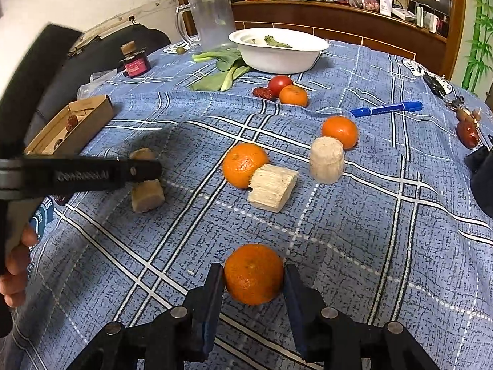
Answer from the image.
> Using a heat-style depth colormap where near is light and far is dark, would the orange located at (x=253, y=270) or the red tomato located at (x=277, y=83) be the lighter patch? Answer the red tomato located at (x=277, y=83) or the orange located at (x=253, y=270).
the orange
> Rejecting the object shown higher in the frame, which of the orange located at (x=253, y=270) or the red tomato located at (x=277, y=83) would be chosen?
the orange
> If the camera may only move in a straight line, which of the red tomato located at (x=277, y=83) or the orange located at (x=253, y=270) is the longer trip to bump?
the red tomato
